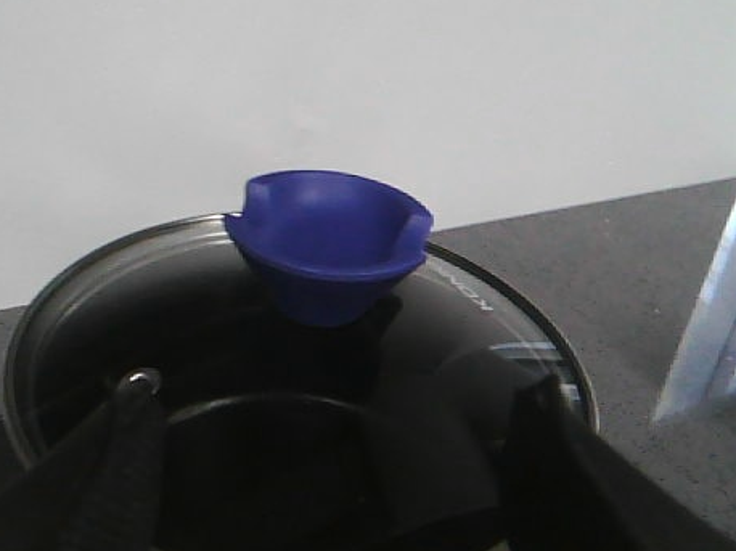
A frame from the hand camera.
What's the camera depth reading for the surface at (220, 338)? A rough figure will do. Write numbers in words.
twenty-five centimetres
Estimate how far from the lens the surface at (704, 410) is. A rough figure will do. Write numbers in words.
forty-eight centimetres
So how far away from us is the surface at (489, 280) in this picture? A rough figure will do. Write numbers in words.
twenty-eight centimetres
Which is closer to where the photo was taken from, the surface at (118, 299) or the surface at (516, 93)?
the surface at (118, 299)
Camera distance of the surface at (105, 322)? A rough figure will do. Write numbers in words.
twenty-five centimetres
